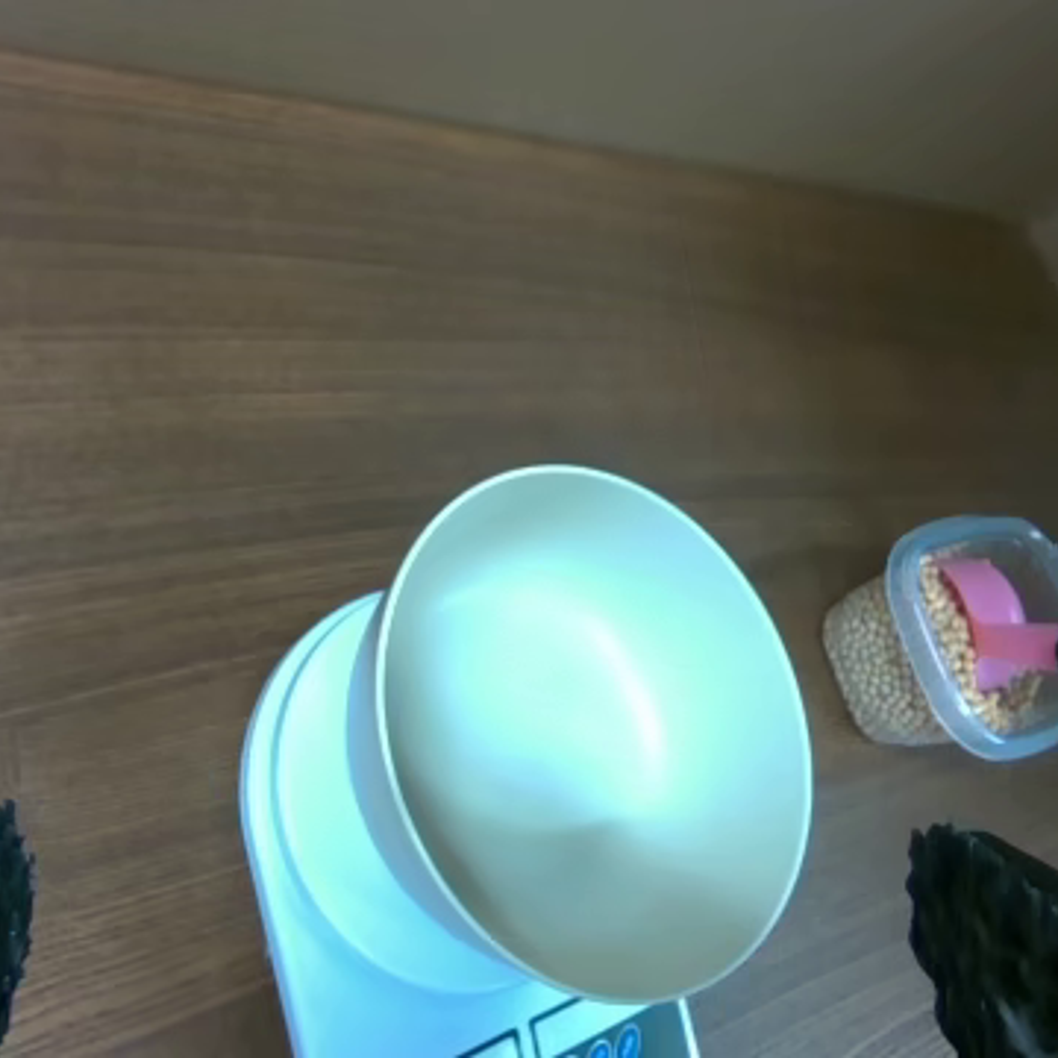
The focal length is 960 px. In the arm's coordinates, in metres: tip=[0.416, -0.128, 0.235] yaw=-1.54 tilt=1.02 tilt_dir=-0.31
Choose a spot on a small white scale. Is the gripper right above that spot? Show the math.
Small white scale: pixel (395, 994)
Going straight down, the gripper lands at: (97, 965)
Error right in the picture: about 0.090 m
Error up in the picture: about -0.007 m
Picture right, in the arm's axes = (cos(yaw), sin(yaw)) = (cos(-1.54), sin(-1.54)) = (0.031, -1.000)
Picture up, in the arm's axes = (-sin(yaw), cos(yaw)) = (1.000, 0.031)
Move = error right * picture right + error up * picture up = 0.090 * (0.031, -1.000) + (-0.007) * (1.000, 0.031) = (-0.004, -0.090) m
Target = tip + move = (0.416, -0.128) + (-0.004, -0.090) = (0.412, -0.218) m
Length of the move = sqrt((-0.004)^2 + (-0.090)^2) = 0.090 m
Lined up (within 0.02 m)? 0.090 >= 0.02, so no
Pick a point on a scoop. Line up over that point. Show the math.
Scoop: pixel (1015, 648)
Going straight down, the gripper lands at: (97, 965)
Error right in the picture: about 0.365 m
Error up in the picture: about 0.142 m
Picture right, in the arm's axes = (cos(yaw), sin(yaw)) = (cos(-1.54), sin(-1.54)) = (0.031, -1.000)
Picture up, in the arm's axes = (-sin(yaw), cos(yaw)) = (1.000, 0.031)
Move = error right * picture right + error up * picture up = 0.365 * (0.031, -1.000) + 0.142 * (1.000, 0.031) = (0.153, -0.361) m
Target = tip + move = (0.416, -0.128) + (0.153, -0.361) = (0.569, -0.489) m
Length of the move = sqrt(0.153^2 + (-0.361)^2) = 0.392 m
Already lined up (within 0.02 m)? 0.392 >= 0.02, so no
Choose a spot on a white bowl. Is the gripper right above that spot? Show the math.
White bowl: pixel (580, 736)
Going straight down, the gripper lands at: (97, 965)
Error right in the picture: about 0.153 m
Error up in the picture: about 0.083 m
Picture right, in the arm's axes = (cos(yaw), sin(yaw)) = (cos(-1.54), sin(-1.54)) = (0.031, -1.000)
Picture up, in the arm's axes = (-sin(yaw), cos(yaw)) = (1.000, 0.031)
Move = error right * picture right + error up * picture up = 0.153 * (0.031, -1.000) + 0.083 * (1.000, 0.031) = (0.088, -0.150) m
Target = tip + move = (0.416, -0.128) + (0.088, -0.150) = (0.504, -0.278) m
Length of the move = sqrt(0.088^2 + (-0.150)^2) = 0.174 m
Lined up (within 0.02 m)? 0.174 >= 0.02, so no
